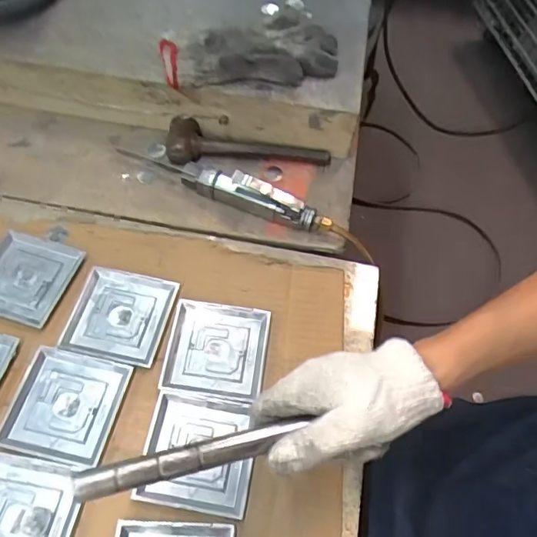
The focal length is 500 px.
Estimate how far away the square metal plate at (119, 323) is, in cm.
48.2
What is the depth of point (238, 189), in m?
0.536
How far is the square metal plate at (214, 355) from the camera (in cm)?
46.6
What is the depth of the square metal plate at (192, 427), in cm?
41.9
